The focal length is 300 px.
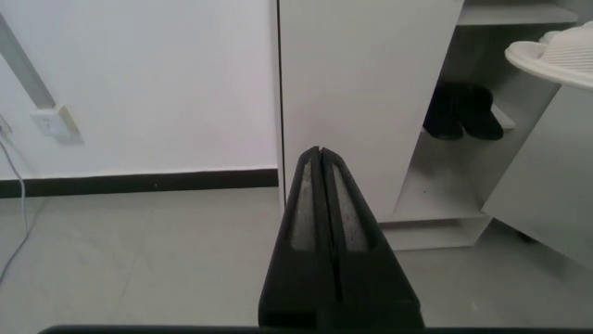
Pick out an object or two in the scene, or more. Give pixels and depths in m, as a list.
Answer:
- black slippers [461,111]: 0.638 m

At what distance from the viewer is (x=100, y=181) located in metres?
0.912

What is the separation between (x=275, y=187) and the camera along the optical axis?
963 millimetres

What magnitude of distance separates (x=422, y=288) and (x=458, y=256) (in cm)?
14.8

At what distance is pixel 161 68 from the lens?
710 millimetres

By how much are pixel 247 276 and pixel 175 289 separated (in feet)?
0.572

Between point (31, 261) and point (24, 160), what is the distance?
11.24 inches

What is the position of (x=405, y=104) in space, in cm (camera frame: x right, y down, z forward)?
(18.1, -11.2, 49.9)

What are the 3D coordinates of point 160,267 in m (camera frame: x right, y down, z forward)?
(-0.344, 0.242, 0.776)

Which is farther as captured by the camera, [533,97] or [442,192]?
[442,192]

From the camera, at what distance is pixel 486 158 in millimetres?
715

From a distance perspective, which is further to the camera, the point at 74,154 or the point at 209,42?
the point at 74,154

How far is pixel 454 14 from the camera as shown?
0.411 meters

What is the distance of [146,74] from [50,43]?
0.651 feet

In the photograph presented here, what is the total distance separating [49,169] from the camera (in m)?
0.882

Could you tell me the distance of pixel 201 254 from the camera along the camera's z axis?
0.802m

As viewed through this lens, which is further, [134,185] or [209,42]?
[134,185]

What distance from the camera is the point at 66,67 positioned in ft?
2.282
